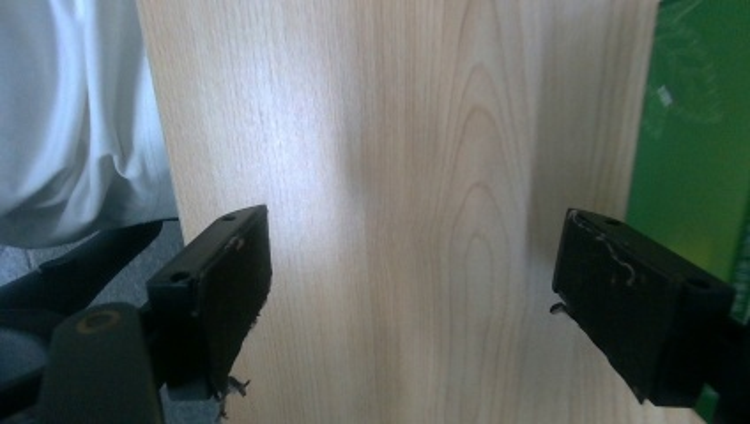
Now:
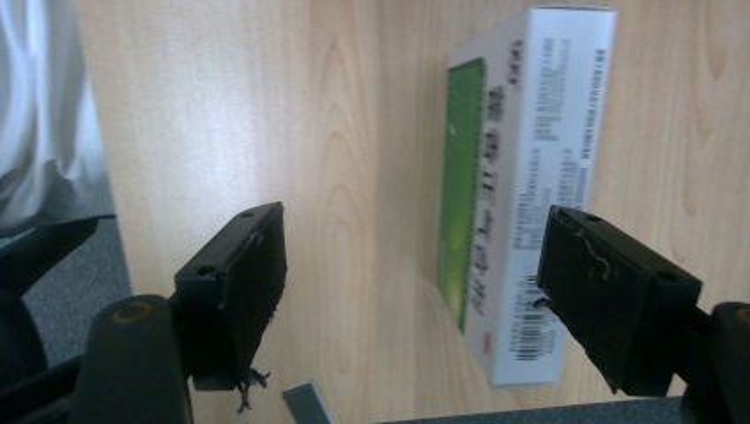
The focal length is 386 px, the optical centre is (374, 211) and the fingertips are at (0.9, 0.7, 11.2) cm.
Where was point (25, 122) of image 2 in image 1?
[75, 110]
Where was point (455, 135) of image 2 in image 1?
[670, 102]
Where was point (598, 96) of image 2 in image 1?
out of view
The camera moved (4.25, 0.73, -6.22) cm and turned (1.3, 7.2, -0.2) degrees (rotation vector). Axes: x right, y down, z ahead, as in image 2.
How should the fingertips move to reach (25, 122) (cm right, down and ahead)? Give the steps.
Same point in image 1: (75, 110)
Lens distortion: small
Corrected for the turn = (75, 110) rotated by (-1.3, -7.2, 0.2) degrees = (-9, 107)
Disparity in x = -9 - 25 = -34 px
Pixels from centre = -9 - 374 = -383 px
Depth = (focal length · move right - pixels from centre · move ahead) / disparity = (386 · 4.25 - (-383) · (-6.22)) / (-34) = (1640.5 - 2382.26) / (-34) = -741.76 / (-34) = 21.8 cm
Right of the camera ≈ -19.9 cm
Down from the camera ≈ -5.1 cm
From the fingertips = (right, down, depth) - fingertips = (-19.9, -5.1, 21.8) - (0.9, 0.7, 11.2) = (-20.8, -5.8, 10.6) cm
Between the fingers? no
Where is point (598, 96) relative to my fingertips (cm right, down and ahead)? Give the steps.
Same point in image 1: out of view, so can't triangulate
Depth ≈ 12.9 cm
Right of the camera = (x - centre x) · depth / focal length = (598 - 374) · 12.9 / 386 = 7.5 cm
Down from the camera = (y - centre y) · depth / focal length = (96 - 211) · 12.9 / 386 = -3.8 cm
From the fingertips = (right, down, depth) - fingertips = (7.5, -3.8, 12.9) - (0.9, 0.7, 11.2) = (6.6, -4.5, 1.7) cm
Between the fingers? no
